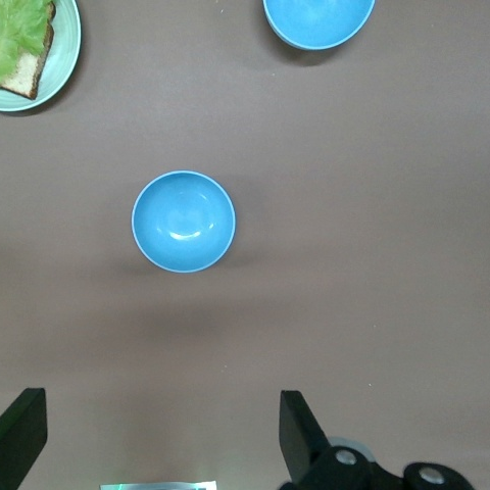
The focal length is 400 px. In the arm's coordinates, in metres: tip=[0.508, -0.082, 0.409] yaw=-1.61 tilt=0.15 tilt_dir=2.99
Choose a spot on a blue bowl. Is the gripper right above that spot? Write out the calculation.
Blue bowl: pixel (183, 213)
Going straight down, the gripper lands at: (187, 227)
Error right in the picture ~ -0.005 m
Error up in the picture ~ 0.019 m
Picture right, in the arm's axes = (cos(yaw), sin(yaw)) = (cos(-1.61), sin(-1.61)) = (-0.039, -0.999)
Picture up, in the arm's axes = (-sin(yaw), cos(yaw)) = (0.999, -0.039)
Move = error right * picture right + error up * picture up = -0.005 * (-0.039, -0.999) + 0.019 * (0.999, -0.039) = (0.019, 0.004) m
Target = tip + move = (0.508, -0.082) + (0.019, 0.004) = (0.527, -0.078) m
Distance to move = sqrt(0.019**2 + 0.004**2) = 0.019 m
Lined up (within 0.02 m)? 0.019 < 0.02, so yes
